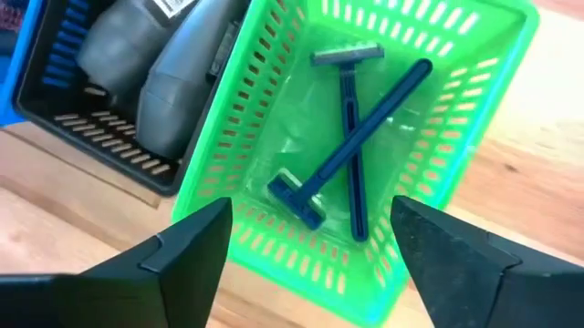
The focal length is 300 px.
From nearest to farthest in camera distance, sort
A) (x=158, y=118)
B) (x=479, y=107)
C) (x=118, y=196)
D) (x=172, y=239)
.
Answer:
(x=172, y=239) < (x=479, y=107) < (x=158, y=118) < (x=118, y=196)

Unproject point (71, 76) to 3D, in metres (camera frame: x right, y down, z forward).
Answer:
(-0.136, -0.054, 0.182)

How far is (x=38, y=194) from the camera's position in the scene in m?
0.23

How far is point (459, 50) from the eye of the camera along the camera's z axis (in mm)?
151

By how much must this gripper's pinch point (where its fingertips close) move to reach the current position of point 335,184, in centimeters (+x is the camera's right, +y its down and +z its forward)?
(1.8, -0.5, 8.0)

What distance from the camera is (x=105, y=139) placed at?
171 millimetres

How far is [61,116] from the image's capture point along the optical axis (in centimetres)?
17.4

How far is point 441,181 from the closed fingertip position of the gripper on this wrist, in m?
0.06

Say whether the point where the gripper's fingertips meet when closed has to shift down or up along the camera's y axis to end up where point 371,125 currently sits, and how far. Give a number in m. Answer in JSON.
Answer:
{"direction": "up", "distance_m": 0.040}

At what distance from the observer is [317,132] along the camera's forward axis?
188 millimetres

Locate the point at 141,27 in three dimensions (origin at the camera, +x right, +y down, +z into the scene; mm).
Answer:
(-82, -75, 162)

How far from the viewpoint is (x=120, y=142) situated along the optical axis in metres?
0.18

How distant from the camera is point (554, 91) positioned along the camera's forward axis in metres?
0.16

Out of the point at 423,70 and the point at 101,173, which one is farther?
the point at 101,173

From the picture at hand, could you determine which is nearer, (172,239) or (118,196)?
(172,239)

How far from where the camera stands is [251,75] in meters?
0.15

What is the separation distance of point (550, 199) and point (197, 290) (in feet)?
0.65

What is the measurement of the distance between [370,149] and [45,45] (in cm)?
19.5

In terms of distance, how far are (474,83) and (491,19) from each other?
0.088 feet

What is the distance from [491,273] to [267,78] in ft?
0.46

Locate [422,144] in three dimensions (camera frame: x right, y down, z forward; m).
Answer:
(0.074, -0.011, 0.165)

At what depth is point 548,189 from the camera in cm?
16.8

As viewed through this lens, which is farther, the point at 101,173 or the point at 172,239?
the point at 101,173

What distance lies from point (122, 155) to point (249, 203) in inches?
3.14

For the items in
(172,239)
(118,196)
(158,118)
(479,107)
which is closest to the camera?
(172,239)

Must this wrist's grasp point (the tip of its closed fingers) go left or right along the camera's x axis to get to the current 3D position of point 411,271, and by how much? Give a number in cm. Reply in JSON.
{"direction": "right", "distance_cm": 2.8}

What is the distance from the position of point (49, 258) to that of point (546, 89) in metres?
0.36
